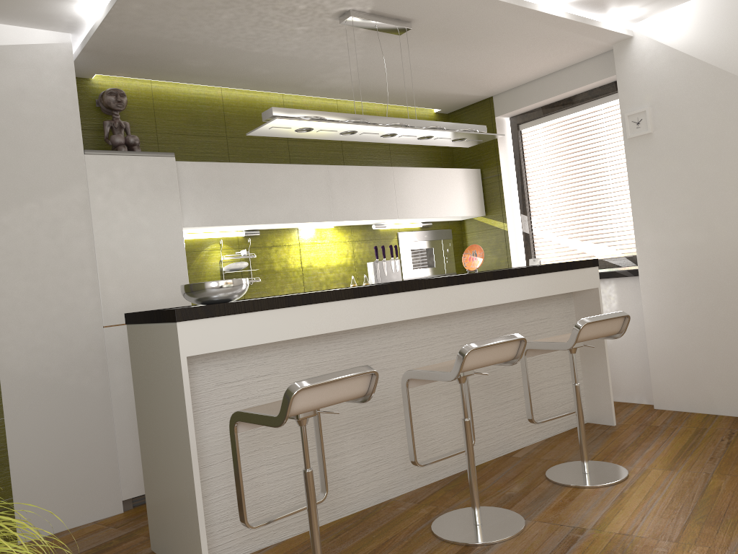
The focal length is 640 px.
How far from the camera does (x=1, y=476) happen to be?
10.8ft

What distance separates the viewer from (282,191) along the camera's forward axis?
459 cm

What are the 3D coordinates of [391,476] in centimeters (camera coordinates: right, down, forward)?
(12, 106, 339)

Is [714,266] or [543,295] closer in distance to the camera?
[543,295]

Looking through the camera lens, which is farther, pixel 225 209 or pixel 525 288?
pixel 225 209

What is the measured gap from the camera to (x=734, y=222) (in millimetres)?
4108

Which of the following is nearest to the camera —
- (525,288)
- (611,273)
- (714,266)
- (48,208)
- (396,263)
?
(48,208)

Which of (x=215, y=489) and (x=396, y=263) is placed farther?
(x=396, y=263)

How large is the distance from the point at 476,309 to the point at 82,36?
282cm

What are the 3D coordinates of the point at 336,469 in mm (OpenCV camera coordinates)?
(-163, 957, 3183)

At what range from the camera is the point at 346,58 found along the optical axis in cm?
431

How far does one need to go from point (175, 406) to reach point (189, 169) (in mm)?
2015

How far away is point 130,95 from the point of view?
4307 mm

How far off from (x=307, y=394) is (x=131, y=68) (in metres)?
2.87

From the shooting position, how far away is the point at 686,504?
9.43ft

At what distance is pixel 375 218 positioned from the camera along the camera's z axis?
5.09 m

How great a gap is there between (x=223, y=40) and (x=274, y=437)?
2.33 meters

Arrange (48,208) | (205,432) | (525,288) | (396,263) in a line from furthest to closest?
(396,263) → (525,288) → (48,208) → (205,432)

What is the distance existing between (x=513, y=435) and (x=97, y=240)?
9.04ft

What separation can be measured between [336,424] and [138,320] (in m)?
1.08

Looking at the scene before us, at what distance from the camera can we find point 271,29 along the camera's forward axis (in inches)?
146

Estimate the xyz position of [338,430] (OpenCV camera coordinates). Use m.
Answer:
(-0.15, 0.77, 3.21)

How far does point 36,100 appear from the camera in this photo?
3524 mm
